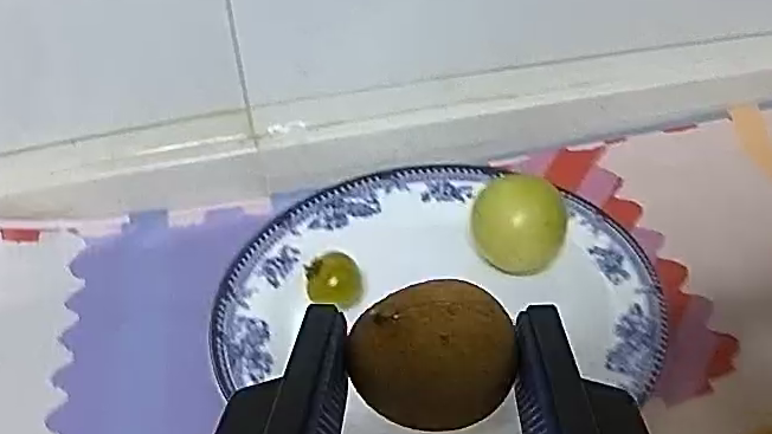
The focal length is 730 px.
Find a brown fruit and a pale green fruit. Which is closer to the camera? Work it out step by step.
Brown fruit: at (432, 363), depth ≈ 10.8 cm
Pale green fruit: at (516, 225), depth ≈ 34.9 cm
Depths: 10.8 < 34.9
Closer to the camera: brown fruit
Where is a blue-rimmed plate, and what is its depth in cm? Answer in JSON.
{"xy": [621, 273], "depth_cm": 35.3}
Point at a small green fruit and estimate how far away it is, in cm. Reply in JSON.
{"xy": [334, 273], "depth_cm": 34.5}
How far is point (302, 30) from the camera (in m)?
0.39
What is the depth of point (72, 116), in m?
0.39
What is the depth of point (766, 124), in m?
0.46
